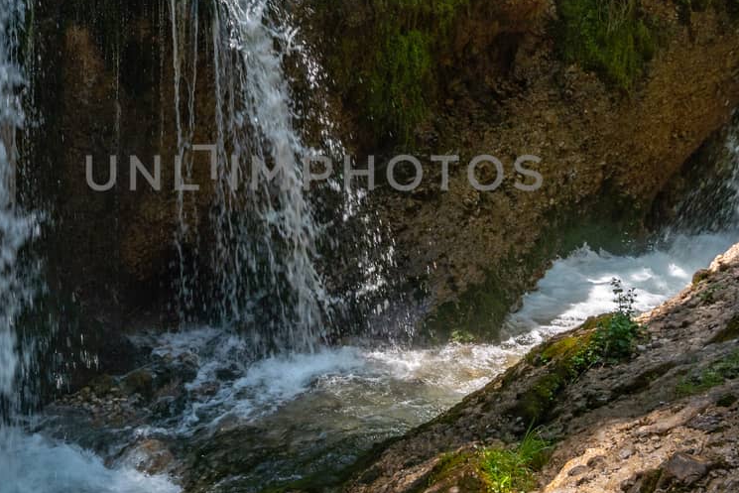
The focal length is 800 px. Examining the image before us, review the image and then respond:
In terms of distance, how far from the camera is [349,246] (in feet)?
23.7

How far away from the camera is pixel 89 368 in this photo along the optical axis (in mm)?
6017

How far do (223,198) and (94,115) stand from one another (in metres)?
1.30

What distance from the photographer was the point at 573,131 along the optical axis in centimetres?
875

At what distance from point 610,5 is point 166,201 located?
538cm

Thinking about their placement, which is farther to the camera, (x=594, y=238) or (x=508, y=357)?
(x=594, y=238)

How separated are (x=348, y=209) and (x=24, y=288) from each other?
2879mm

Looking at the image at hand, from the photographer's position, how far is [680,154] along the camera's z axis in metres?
9.50

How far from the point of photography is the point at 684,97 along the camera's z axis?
941 centimetres

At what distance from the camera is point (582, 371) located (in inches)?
150

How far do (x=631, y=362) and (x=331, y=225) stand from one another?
3.82 meters

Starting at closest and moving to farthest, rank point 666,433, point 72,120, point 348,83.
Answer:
point 666,433 < point 72,120 < point 348,83

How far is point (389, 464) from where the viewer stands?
379cm

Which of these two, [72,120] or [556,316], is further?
[556,316]

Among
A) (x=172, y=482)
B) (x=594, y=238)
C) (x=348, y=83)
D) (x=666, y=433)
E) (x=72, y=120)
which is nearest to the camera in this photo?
(x=666, y=433)

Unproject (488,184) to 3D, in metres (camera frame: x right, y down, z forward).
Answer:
(1.19, -0.64, 8.21)

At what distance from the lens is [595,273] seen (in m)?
8.68

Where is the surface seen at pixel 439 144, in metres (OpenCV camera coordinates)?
(0.68, -1.03, 7.93)

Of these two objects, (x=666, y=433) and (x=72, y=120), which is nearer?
(x=666, y=433)

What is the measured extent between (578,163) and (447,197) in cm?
174

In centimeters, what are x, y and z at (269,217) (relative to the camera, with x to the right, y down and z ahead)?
(-86, -26, 680)

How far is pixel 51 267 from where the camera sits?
19.1 ft

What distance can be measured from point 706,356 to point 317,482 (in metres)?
1.96
